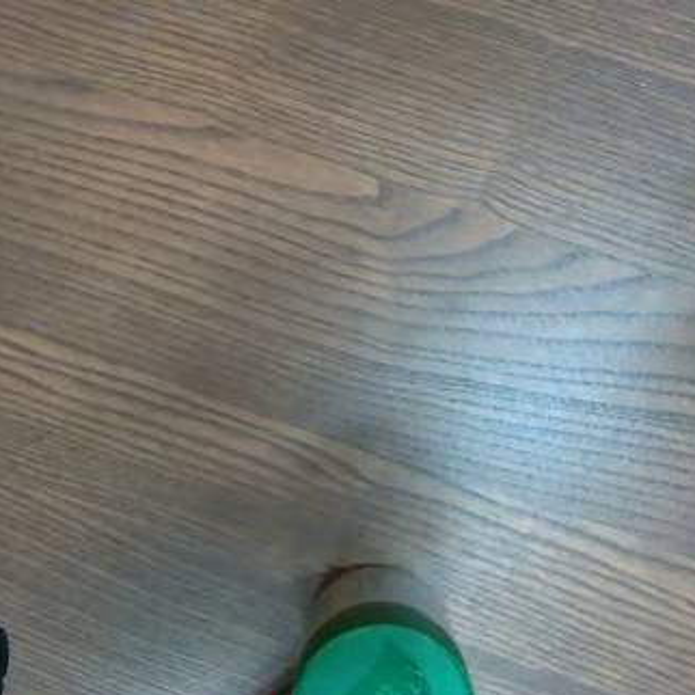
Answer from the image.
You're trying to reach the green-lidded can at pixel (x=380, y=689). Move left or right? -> Right.
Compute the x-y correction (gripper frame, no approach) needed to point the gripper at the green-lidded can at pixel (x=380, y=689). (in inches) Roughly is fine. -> Right 1 inch and down 5 inches.
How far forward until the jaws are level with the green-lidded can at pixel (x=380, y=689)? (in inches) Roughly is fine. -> 4 inches.
